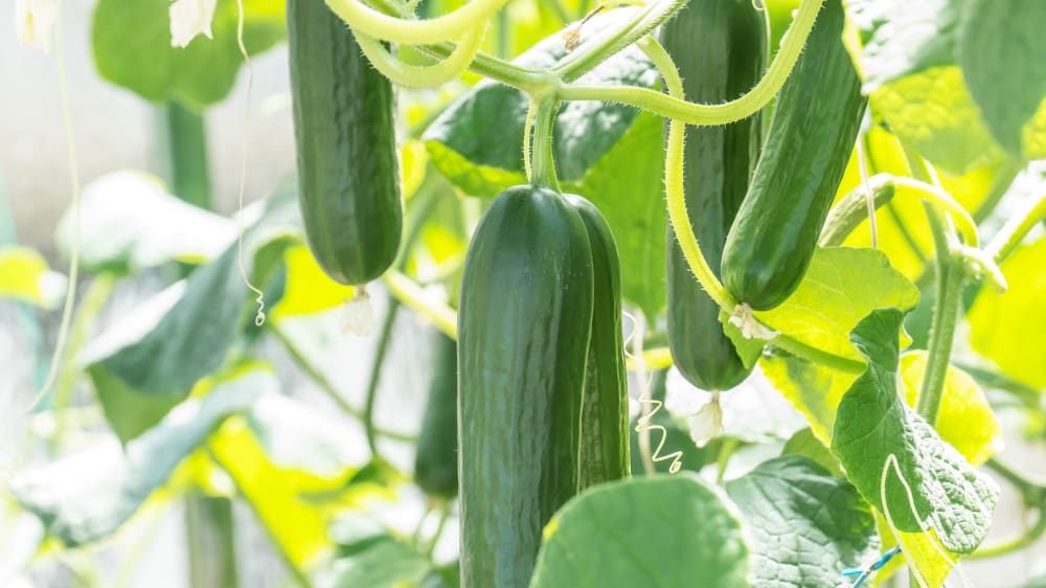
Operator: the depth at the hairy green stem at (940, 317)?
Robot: 25.8 inches.
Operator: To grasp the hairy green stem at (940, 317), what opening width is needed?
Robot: 0.3 inches.
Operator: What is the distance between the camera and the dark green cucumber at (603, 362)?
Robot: 23.6 inches.
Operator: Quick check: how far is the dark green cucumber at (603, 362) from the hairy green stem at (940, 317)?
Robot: 5.2 inches.
